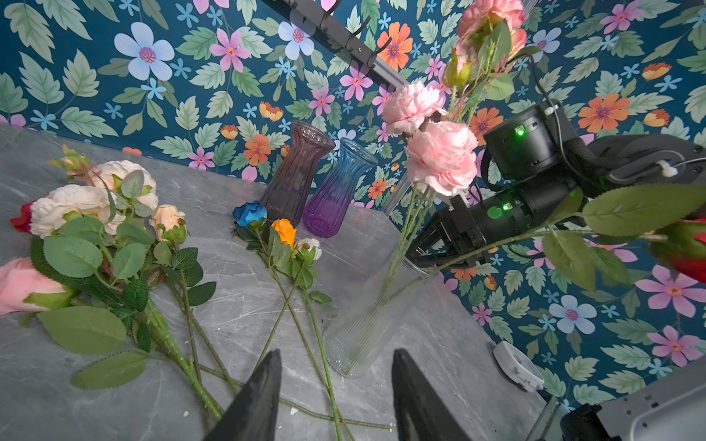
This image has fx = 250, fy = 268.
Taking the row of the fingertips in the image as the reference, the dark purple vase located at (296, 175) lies above it.
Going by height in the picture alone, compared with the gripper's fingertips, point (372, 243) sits higher.
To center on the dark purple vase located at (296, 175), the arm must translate left.
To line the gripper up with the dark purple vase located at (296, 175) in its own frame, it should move 8.1 cm to the left and 5.6 cm down.
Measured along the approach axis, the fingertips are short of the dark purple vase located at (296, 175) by 43.0 cm.
